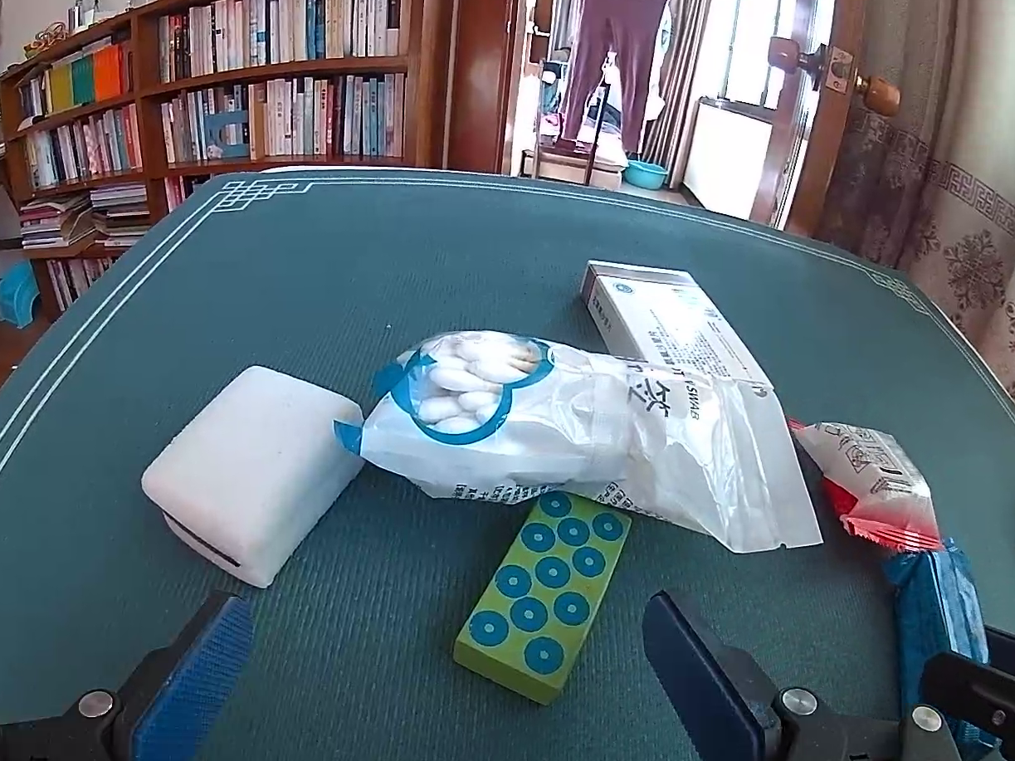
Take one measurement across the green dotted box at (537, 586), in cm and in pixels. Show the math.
Physical span ~ 2.8 cm
Edge pixels: (499, 568), (595, 615)
Span in pixels = sqrt((595 - 499)**2 + (615 - 568)**2) = 107 px
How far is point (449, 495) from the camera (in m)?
0.13
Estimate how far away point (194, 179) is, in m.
1.18
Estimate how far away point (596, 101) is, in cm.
201.9
